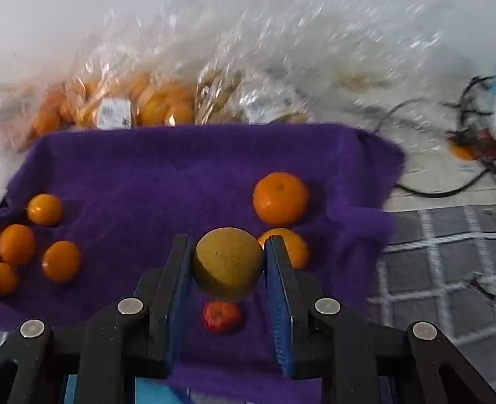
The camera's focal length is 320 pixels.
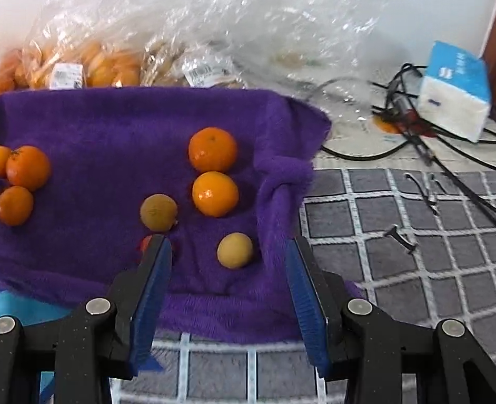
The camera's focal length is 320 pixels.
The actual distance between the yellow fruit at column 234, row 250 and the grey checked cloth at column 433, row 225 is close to seventeen centimetres.
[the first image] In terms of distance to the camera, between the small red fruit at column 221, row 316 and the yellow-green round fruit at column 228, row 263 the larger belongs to the small red fruit.
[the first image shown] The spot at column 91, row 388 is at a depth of five centimetres.
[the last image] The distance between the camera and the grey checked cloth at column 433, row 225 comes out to twenty-five centimetres.
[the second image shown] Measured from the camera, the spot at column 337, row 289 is nine centimetres away.
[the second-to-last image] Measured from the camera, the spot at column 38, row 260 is twenty-five centimetres away.
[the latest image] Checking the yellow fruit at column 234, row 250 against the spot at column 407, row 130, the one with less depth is the yellow fruit at column 234, row 250.
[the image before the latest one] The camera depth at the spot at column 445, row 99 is thirty-two centimetres.
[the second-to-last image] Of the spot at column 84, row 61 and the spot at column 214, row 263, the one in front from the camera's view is the spot at column 214, row 263.
